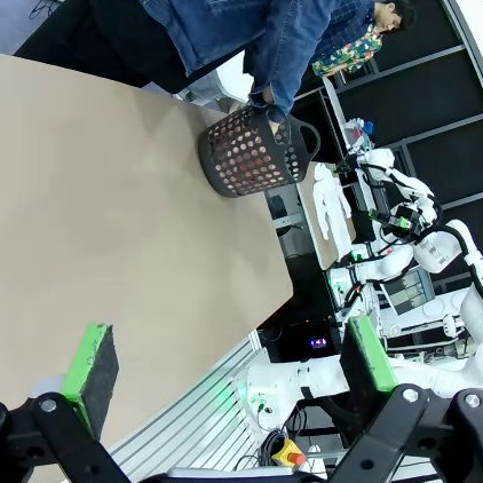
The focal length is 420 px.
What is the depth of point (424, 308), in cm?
281.5
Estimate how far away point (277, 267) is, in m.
1.229
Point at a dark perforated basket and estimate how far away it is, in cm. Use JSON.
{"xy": [246, 161], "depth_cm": 96.1}
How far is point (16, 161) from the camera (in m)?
0.514
